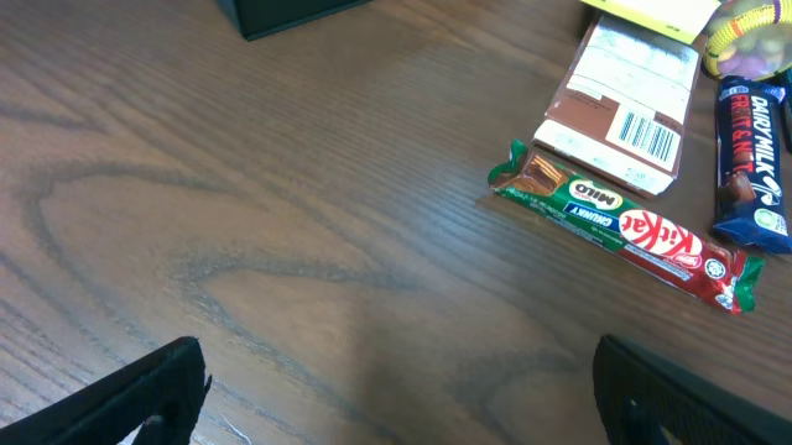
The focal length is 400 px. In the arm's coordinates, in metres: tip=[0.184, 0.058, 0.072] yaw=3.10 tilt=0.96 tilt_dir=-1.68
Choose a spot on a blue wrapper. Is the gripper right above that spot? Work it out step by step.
Blue wrapper: pixel (751, 221)
Going straight down, the gripper lands at: (373, 406)
Gap right in the image ≈ 0.195 m
Gap up in the image ≈ 0.088 m
Image right, in the arm's axes = (cos(yaw), sin(yaw)) = (cos(3.10), sin(3.10)) = (-0.999, 0.042)
Image up, in the arm's axes = (-sin(yaw), cos(yaw)) = (-0.042, -0.999)
Move = gap right · image right + gap up · image up = 0.195 · (-0.999, 0.042) + 0.088 · (-0.042, -0.999) = (-0.199, -0.080) m
New position = tip + move = (0.184, 0.058) + (-0.199, -0.080) = (-0.015, -0.022) m
Length of the move = √((-0.199)² + (-0.080)²) = 0.214 m
Lined up (within 0.02 m)? 0.214 ≥ 0.02, so no
